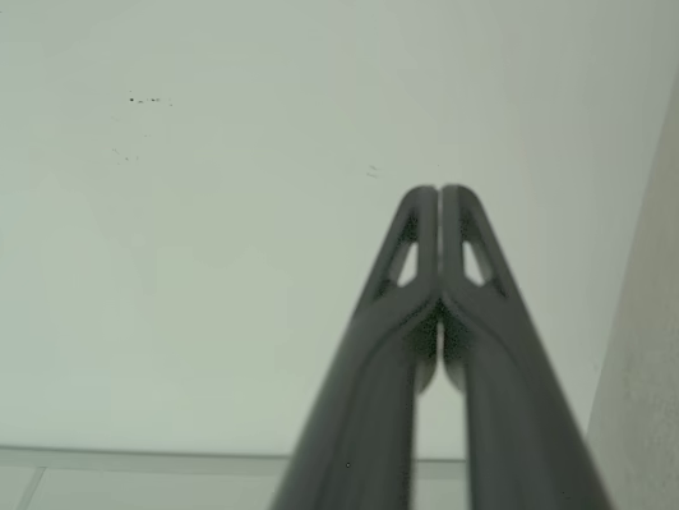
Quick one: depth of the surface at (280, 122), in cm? 54 centimeters.
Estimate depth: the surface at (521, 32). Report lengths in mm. 465 millimeters.
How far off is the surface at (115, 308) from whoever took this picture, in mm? 700 millimeters.
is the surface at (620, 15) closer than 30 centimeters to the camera No.
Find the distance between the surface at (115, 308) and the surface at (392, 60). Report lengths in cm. 40 centimeters.
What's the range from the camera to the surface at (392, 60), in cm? 49 centimeters.
